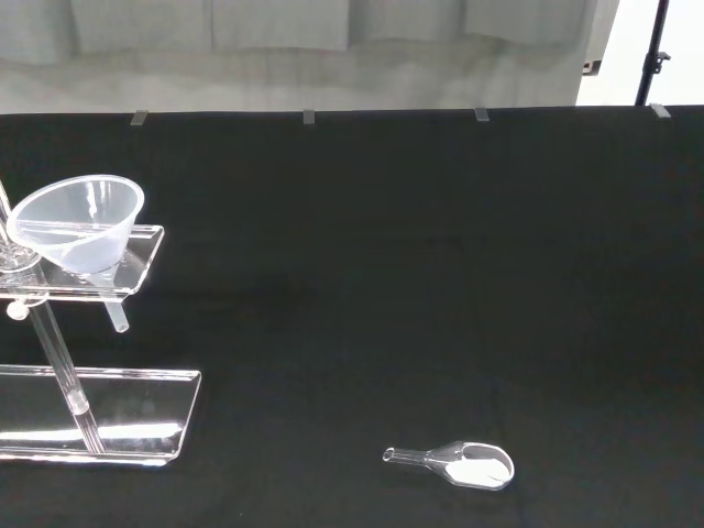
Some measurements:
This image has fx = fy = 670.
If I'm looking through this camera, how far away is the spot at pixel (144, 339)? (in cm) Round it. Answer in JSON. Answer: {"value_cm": 68}
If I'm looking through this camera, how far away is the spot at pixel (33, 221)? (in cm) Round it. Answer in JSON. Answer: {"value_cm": 48}
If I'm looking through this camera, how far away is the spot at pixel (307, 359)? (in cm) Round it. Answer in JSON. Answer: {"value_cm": 66}
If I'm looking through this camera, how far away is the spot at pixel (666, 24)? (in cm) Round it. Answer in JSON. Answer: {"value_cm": 126}
